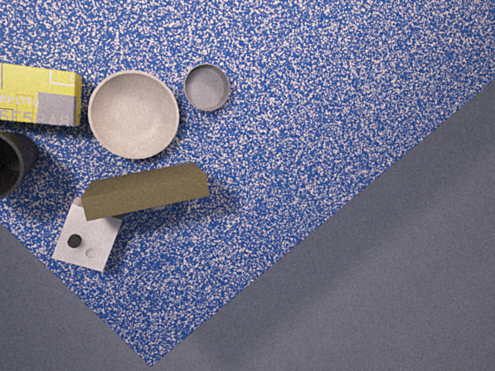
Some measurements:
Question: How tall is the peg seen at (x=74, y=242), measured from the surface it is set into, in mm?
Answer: Roughly 8 millimeters

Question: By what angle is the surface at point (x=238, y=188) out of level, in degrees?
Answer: Roughly 0 degrees

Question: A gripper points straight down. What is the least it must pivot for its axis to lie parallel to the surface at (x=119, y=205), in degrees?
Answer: Roughly 90 degrees

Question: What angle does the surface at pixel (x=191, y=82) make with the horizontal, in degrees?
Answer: Roughly 1 degree

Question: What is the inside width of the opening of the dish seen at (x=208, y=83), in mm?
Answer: Roughly 54 millimeters

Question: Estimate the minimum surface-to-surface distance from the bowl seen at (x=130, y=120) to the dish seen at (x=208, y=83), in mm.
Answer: Roughly 14 millimeters

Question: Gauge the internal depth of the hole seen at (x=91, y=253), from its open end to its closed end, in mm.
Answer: Roughly 5 millimeters

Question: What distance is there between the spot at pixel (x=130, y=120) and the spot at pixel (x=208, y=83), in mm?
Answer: Roughly 106 millimeters

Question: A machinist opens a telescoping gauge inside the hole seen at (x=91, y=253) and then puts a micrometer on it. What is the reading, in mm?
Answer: Roughly 12 millimeters

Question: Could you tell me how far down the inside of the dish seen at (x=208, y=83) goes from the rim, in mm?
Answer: Roughly 18 millimeters

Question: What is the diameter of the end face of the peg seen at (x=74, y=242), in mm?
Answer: Roughly 14 millimeters

